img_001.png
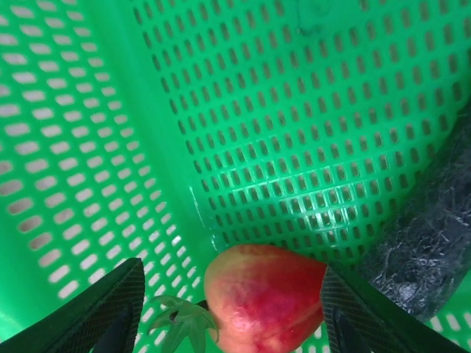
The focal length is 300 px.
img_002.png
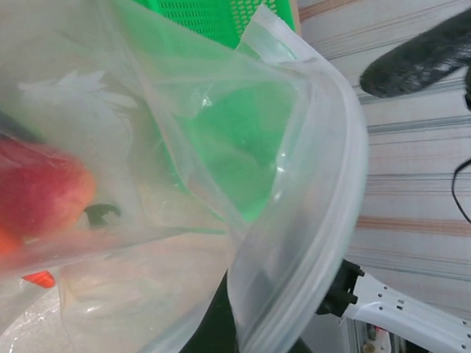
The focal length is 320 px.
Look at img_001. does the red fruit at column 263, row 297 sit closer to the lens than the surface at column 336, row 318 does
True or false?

False

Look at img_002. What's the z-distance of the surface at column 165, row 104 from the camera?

Approximately 36.7 cm

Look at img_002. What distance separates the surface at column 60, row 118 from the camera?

Approximately 32.0 cm

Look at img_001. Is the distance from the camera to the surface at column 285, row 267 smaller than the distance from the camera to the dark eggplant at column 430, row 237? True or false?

False

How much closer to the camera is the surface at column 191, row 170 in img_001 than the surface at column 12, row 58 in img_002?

12.2 cm

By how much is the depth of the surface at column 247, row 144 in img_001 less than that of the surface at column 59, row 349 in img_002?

15.1 cm

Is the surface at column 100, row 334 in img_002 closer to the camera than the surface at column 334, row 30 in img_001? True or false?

False

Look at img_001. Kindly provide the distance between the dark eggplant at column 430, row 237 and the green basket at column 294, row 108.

Approximately 8.1 cm

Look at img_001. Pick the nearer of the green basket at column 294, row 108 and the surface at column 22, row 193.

The surface at column 22, row 193

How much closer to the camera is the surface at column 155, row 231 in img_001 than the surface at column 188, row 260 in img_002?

27.0 cm

